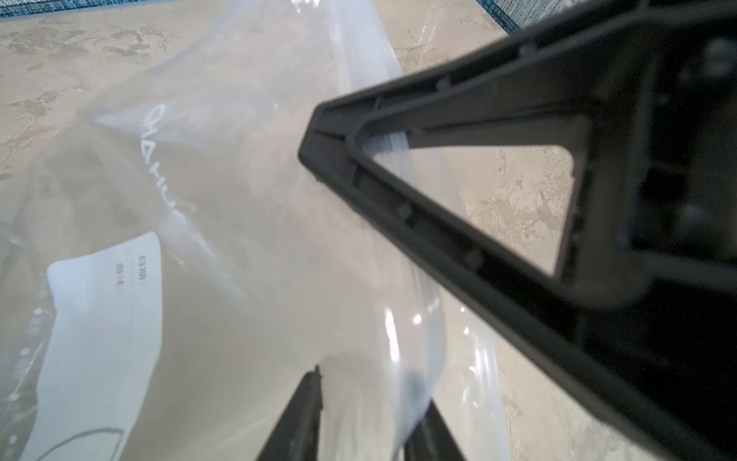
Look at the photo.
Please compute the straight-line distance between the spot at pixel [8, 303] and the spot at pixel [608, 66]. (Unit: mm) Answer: About 327 millimeters.
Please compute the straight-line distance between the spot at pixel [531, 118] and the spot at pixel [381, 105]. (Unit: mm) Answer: About 32 millimeters.
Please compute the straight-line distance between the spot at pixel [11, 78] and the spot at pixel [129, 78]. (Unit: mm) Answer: About 96 millimeters.
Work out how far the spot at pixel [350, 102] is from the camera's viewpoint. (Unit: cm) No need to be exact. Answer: I'd say 7 centimeters.
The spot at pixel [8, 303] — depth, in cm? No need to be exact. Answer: Close to 20 centimeters.
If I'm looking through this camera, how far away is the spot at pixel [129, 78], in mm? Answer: 298 millimeters or so.
